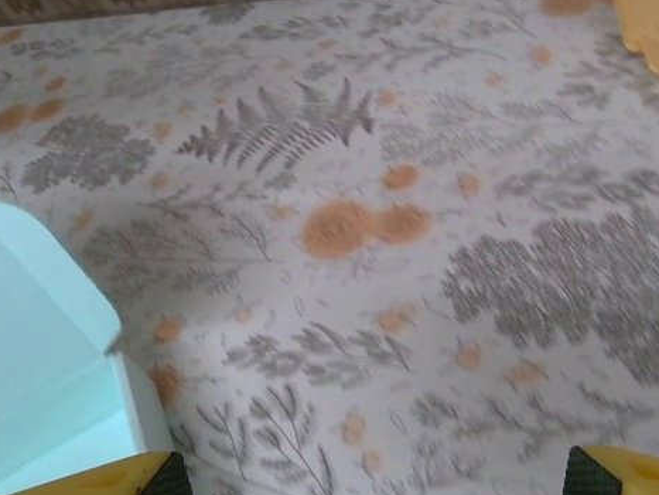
Q: Give me the range from the camera to the box at x=0, y=350.
[A] 21in [B] 6in [C] 11in
A: [C] 11in
Q: How much further from the lens than the spot at x=542, y=481 is the spot at x=231, y=45?
[A] 5in [B] 11in [C] 24in
A: [B] 11in
Q: how far away is the spot at x=402, y=231 from the box at x=0, y=350
[A] 16in [B] 31in [C] 9in
A: [C] 9in
Q: I want to know how far the spot at x=335, y=453 is from the camera.
[A] 7in [B] 11in
A: [B] 11in
Q: Tell me which of the spot at x=521, y=475 and the spot at x=402, y=231 is more distant from the lens.
[A] the spot at x=402, y=231 [B] the spot at x=521, y=475
A: [A] the spot at x=402, y=231
Q: Which of the spot at x=655, y=440 or the spot at x=324, y=160 is the shorter distance from the camera?
[A] the spot at x=324, y=160 [B] the spot at x=655, y=440
A: [B] the spot at x=655, y=440
